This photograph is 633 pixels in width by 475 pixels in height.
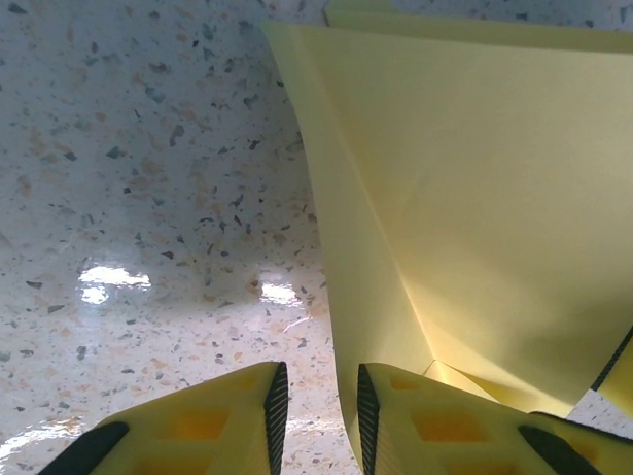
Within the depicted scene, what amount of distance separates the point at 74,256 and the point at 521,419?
3.85 inches

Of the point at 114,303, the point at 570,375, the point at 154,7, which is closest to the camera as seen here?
the point at 154,7

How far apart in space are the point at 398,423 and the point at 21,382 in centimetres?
9.8

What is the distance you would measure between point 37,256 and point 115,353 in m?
0.03

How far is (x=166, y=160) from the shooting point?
90 millimetres

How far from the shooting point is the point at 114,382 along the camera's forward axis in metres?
0.11

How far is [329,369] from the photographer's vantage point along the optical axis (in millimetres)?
126

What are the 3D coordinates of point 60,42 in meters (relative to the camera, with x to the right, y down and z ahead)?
(-0.050, -0.038, 0.077)

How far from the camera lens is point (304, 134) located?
95 mm

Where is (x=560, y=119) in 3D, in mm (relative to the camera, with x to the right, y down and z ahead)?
(53, -26, 86)

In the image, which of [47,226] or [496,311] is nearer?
[47,226]

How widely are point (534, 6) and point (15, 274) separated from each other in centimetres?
14.0

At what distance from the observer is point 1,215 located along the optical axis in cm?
8.7

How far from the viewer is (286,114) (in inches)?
3.66

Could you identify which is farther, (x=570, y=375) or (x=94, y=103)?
(x=570, y=375)

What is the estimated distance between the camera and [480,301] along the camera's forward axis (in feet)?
0.38

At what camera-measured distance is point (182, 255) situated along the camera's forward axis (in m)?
0.10

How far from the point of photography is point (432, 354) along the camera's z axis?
13.1cm

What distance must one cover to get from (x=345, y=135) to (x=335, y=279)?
3.7cm

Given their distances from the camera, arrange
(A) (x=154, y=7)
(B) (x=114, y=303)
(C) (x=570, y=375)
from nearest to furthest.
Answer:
(A) (x=154, y=7) < (B) (x=114, y=303) < (C) (x=570, y=375)

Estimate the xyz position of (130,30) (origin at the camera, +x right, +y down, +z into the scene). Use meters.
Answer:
(-0.037, -0.041, 0.079)

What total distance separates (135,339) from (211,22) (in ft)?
0.26

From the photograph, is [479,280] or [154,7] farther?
[479,280]
